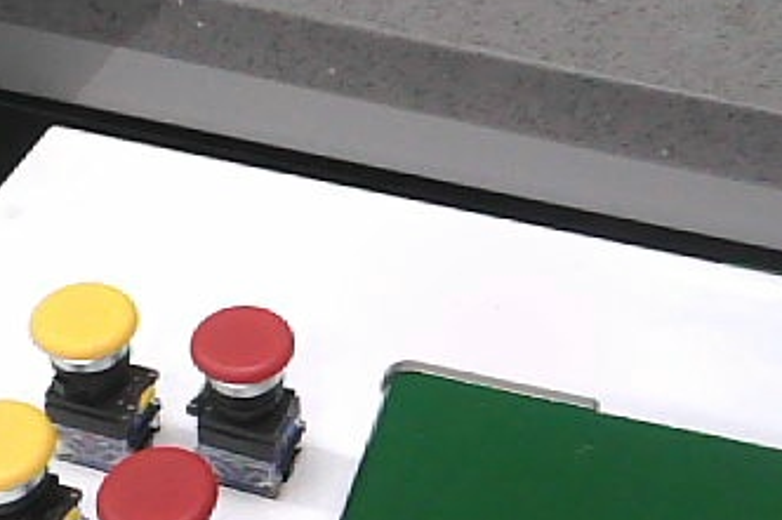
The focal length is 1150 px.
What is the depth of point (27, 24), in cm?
59.1
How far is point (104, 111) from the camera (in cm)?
62.6
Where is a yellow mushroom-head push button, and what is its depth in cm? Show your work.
Pixel: (100, 398)
Edge pixels: (50, 384), (143, 367)
Span in the image = √((143 − 50)² + (384 − 367)²) = 95 px
Actual span ≈ 3.7 cm
Distance = focal length × actual span ÷ span in the image = 1150 × 3.7 ÷ 95 = 44.8 cm
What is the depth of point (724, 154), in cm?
54.9
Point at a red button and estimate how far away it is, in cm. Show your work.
Pixel: (158, 495)
Edge pixels: (97, 496), (215, 496)
Span in the image = 215 − 97 = 118 px
Actual span ≈ 3.7 cm
Distance = focal length × actual span ÷ span in the image = 1150 × 3.7 ÷ 118 = 36.1 cm
